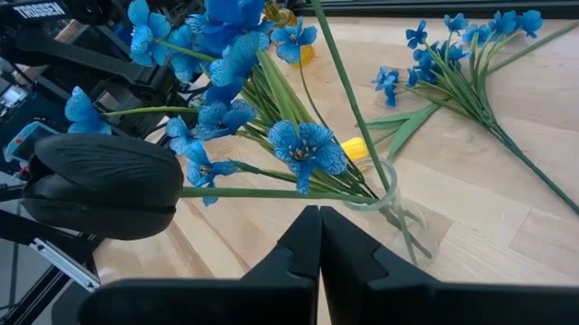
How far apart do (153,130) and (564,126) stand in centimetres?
78.7

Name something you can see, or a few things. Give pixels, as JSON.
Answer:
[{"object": "blue sprig", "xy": [466, 52]}, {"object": "dark bud", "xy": [101, 185]}, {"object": "clear glass vase", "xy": [374, 194]}]

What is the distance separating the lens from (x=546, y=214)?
274 mm

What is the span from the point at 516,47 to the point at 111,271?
765 mm

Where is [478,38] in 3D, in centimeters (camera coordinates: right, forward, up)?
(25.9, 40.4, 17.1)

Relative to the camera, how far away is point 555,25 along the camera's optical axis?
0.370 m

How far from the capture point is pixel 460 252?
29.4cm

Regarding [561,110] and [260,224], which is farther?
[260,224]

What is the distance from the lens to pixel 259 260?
1.361 feet

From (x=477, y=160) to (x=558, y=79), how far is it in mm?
132

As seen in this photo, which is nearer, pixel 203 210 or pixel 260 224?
pixel 260 224

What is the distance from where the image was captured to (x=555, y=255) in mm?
256

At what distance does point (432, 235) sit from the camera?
316mm

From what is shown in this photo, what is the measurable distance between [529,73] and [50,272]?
94.0 centimetres

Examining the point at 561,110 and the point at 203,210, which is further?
the point at 203,210

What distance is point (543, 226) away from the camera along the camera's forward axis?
27.0cm

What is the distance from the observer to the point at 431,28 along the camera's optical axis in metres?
0.483

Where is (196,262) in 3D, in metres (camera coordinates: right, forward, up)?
(-0.147, 0.473, -0.160)
